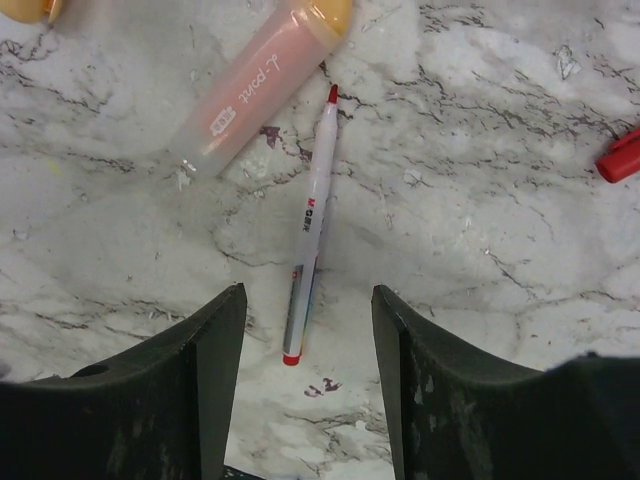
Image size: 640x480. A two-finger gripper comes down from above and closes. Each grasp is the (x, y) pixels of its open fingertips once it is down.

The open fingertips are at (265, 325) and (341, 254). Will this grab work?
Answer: No

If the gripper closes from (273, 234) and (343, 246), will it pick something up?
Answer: Yes

